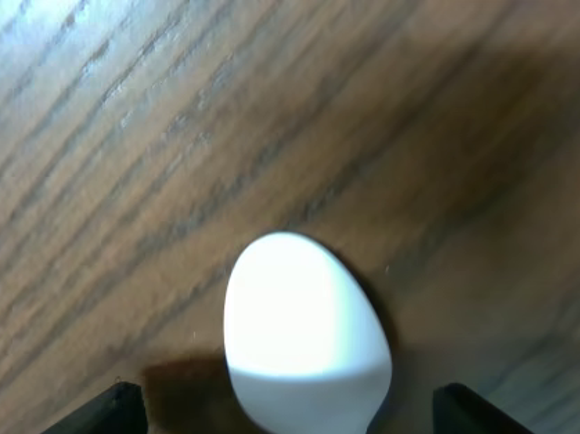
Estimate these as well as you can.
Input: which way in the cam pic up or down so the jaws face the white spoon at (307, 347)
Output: up
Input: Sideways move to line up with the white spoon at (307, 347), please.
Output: right: 0.6 cm
